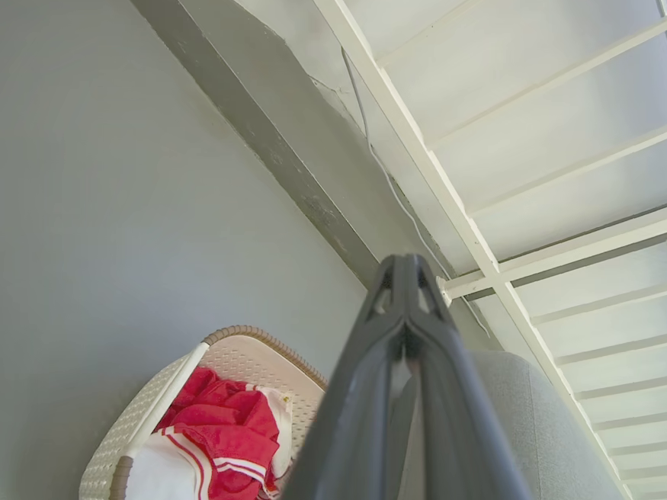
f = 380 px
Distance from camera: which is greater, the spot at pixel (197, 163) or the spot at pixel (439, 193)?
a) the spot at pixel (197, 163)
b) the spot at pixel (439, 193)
b) the spot at pixel (439, 193)

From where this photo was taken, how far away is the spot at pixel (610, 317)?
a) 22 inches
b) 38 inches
b) 38 inches

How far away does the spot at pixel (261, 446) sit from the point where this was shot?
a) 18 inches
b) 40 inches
a) 18 inches

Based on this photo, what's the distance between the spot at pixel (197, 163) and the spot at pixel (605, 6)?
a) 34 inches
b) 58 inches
a) 34 inches

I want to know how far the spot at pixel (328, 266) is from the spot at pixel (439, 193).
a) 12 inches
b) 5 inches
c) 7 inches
a) 12 inches

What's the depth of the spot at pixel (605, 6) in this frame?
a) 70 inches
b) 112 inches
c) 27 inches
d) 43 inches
c) 27 inches

